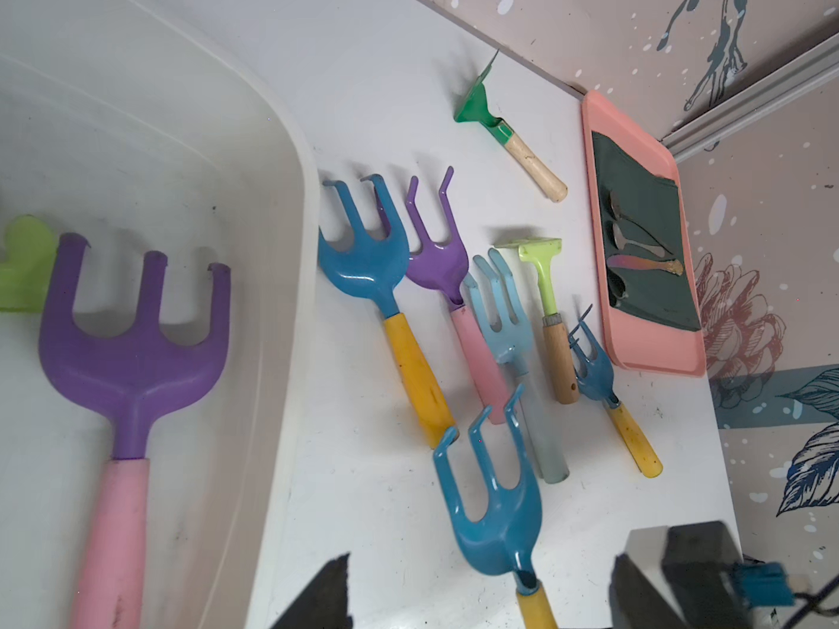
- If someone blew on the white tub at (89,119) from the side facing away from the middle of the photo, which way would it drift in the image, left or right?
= right
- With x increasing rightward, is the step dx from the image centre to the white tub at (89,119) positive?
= no
